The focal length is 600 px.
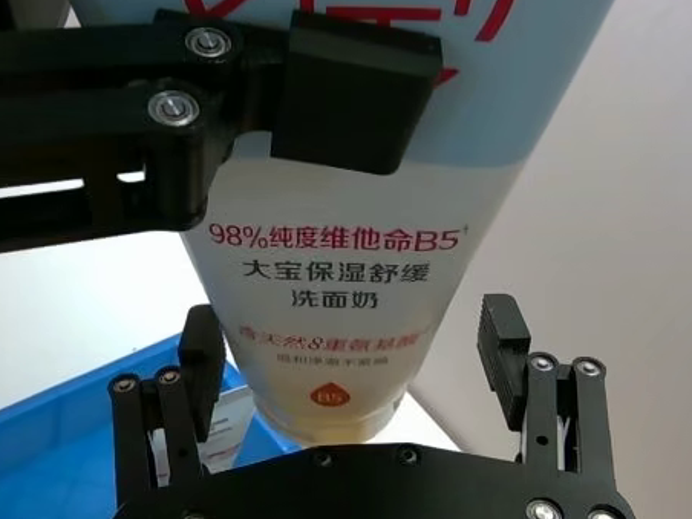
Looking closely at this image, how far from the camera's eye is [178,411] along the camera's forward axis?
0.474 ft

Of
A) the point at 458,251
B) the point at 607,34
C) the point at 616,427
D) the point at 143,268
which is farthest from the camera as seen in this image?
the point at 143,268

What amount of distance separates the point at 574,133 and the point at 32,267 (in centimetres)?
49.7

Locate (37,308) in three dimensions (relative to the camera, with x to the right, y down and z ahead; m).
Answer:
(-0.283, 0.045, 0.540)

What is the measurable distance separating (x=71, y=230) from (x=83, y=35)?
2.5 cm

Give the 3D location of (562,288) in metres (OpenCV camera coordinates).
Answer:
(0.169, 0.023, 0.475)

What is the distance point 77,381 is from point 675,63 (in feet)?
1.51

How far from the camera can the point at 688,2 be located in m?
0.37

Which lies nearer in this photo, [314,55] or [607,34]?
[314,55]

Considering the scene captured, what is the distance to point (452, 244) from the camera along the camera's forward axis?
0.368 feet

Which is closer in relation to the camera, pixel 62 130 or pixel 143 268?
pixel 62 130

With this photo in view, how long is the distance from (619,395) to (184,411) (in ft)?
1.34

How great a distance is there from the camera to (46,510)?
41.6 cm

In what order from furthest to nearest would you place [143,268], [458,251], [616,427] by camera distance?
1. [143,268]
2. [616,427]
3. [458,251]

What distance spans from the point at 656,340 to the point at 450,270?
37.3 cm

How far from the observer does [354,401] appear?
156mm

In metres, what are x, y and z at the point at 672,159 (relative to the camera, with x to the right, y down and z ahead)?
(0.214, -0.065, 0.397)

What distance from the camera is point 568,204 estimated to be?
45.4 centimetres

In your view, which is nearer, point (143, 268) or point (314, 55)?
point (314, 55)

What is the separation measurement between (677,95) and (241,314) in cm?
36.3

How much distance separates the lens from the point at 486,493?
11.4 centimetres

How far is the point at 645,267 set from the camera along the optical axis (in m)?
0.42

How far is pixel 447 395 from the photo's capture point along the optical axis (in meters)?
0.59
